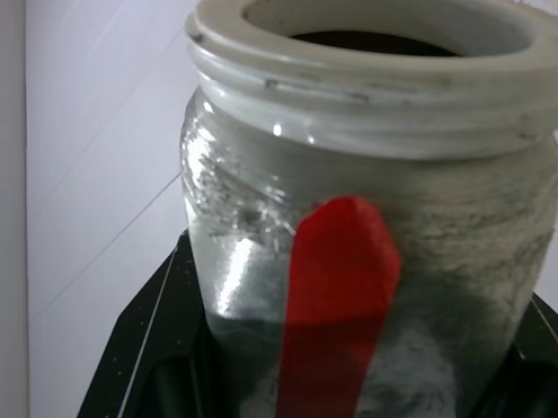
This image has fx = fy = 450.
Query: Depth of the point at (487, 343) from the viewer?
Result: 2 in
Query: So how far away from us is the point at (418, 390) in this picture?
Result: 2 in
Query: Please report the distance between the lens and the point at (246, 284).
Result: 2 in
